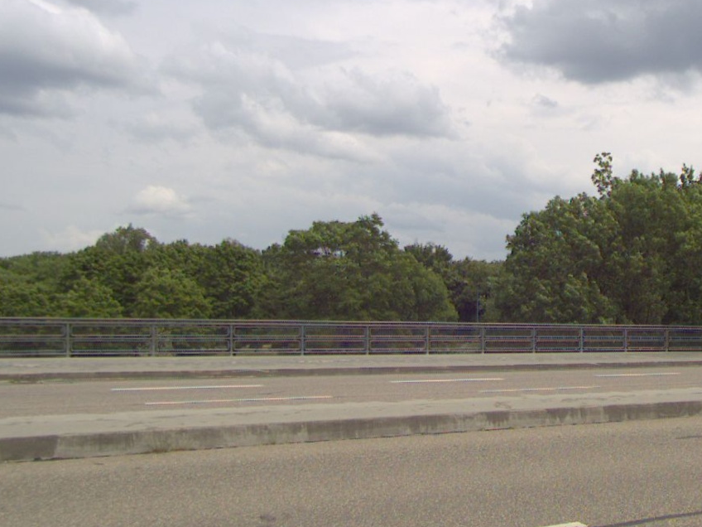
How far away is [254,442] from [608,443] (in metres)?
3.63

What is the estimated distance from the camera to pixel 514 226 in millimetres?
35673

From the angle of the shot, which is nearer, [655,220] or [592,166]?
[655,220]

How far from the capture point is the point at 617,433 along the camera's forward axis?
29.0 feet

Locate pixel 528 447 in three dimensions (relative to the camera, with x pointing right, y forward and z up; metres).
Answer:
(1.80, 8.03, -1.78)

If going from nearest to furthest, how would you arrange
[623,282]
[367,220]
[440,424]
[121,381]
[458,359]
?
[440,424] → [121,381] → [458,359] → [623,282] → [367,220]

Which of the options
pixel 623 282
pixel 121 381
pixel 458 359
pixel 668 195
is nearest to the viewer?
pixel 121 381

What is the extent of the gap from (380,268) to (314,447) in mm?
62553

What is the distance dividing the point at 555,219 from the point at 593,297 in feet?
13.4

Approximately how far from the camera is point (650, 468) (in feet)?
23.2

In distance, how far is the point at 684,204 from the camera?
3440 centimetres

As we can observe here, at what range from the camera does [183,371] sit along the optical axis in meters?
20.0

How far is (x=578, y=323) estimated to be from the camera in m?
32.6

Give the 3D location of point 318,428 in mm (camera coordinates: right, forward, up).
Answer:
(-327, 8428, -1639)

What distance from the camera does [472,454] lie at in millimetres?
7703

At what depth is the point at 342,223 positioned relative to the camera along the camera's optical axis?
72636 mm

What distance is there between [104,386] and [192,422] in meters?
8.22

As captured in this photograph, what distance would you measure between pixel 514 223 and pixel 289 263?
41.6 m

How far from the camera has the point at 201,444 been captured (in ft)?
25.9

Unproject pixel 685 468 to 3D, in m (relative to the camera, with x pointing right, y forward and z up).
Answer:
(3.06, 7.08, -1.80)

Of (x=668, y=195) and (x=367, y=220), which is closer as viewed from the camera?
(x=668, y=195)

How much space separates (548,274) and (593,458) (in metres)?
27.1

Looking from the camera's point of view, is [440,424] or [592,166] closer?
[440,424]
